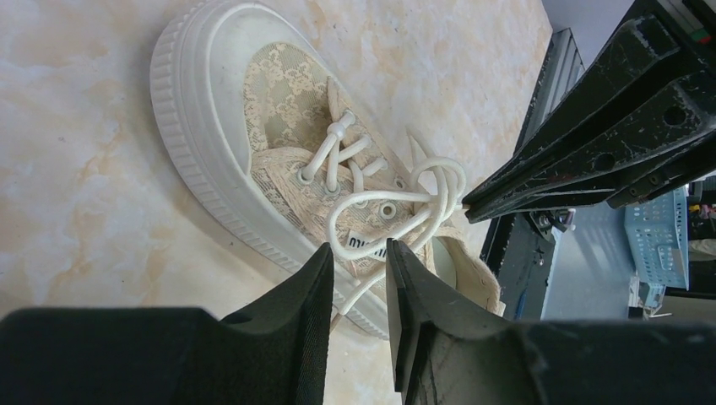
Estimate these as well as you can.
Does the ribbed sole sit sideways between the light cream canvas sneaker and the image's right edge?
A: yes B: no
B
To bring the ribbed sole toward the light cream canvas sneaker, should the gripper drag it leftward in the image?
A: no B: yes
A
